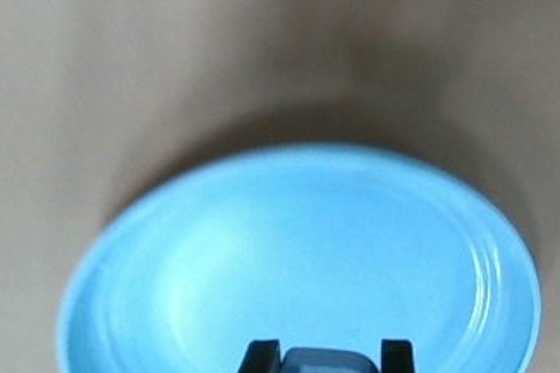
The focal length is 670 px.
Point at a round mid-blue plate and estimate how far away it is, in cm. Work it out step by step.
Pixel: (304, 246)
Endpoints: (61, 313), (533, 269)
Size in the image = √((533 - 61)² + (313 - 269)²) = 474 px
Real size ≈ 18.5 cm
Distance from the camera = focal length · real size / size in the image = 670 · 18.5 / 474 = 26.1 cm
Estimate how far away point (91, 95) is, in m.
0.237
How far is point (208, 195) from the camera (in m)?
0.253
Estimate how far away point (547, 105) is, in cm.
26.5
